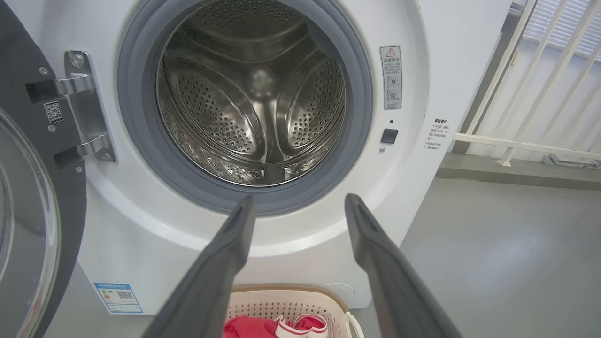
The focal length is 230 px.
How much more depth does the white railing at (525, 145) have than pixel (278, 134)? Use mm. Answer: approximately 818 millimetres
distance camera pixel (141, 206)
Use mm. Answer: approximately 364 millimetres
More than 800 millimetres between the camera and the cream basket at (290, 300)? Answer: no
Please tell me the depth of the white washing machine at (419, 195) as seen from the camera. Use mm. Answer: approximately 398 millimetres
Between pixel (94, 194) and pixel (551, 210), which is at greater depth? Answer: pixel (551, 210)
